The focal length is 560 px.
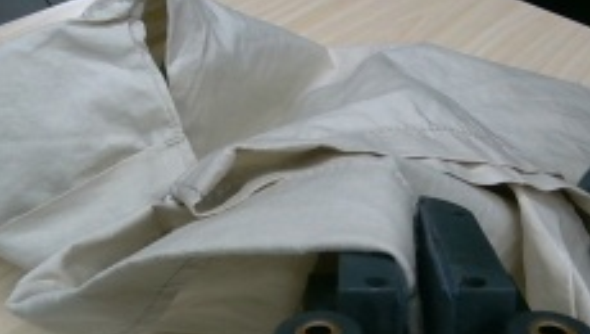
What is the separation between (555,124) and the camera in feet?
0.72

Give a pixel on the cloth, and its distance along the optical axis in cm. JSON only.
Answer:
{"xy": [75, 127], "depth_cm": 20.2}

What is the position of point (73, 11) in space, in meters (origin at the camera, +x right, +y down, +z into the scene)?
(-0.141, -0.099, 0.382)

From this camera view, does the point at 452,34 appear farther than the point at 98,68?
Yes

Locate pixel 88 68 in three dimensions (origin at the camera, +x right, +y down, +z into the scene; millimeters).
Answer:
(-74, -36, 215)

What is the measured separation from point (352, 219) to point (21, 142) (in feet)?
0.48

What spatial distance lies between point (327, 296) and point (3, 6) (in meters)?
1.92

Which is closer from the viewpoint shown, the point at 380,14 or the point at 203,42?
the point at 203,42

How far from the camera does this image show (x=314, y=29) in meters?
0.37

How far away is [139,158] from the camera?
0.20 m

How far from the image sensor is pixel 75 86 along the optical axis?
21.0cm

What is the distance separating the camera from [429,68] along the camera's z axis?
241 millimetres

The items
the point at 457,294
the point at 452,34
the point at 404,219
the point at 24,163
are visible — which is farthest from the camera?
the point at 452,34

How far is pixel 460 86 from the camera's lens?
0.23 m

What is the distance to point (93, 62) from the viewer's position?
217 millimetres

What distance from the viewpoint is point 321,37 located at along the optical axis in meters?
0.37

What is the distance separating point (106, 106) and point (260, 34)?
69mm

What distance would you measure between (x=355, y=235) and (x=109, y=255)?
94 mm
